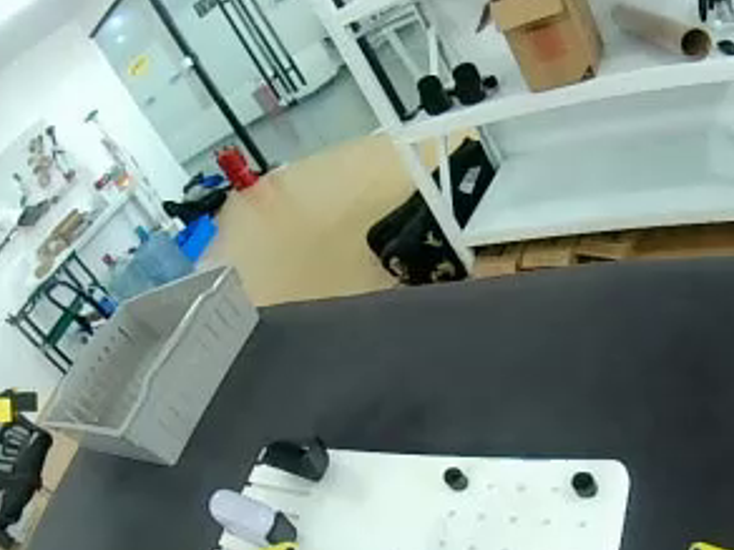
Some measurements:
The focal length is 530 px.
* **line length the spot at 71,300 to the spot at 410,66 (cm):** 285
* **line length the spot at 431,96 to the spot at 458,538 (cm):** 139
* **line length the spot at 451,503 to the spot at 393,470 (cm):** 6
